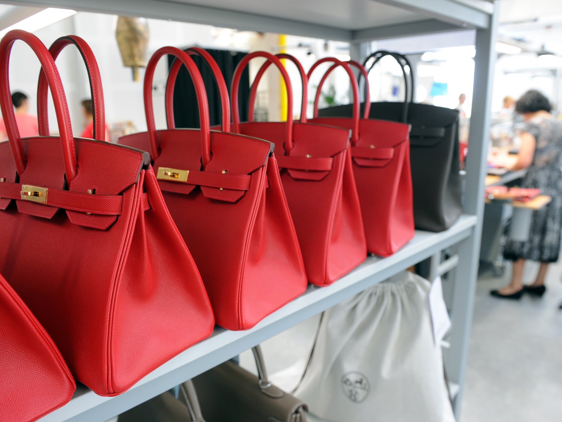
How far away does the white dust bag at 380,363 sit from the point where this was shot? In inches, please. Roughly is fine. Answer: Approximately 47in
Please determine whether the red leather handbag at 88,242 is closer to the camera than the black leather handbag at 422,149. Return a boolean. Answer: True
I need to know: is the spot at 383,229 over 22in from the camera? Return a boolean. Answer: True
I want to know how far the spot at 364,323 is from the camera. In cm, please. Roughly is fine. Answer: Approximately 127cm
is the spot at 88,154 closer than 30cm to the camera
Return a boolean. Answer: False
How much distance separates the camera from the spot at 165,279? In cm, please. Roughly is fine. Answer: Approximately 67cm
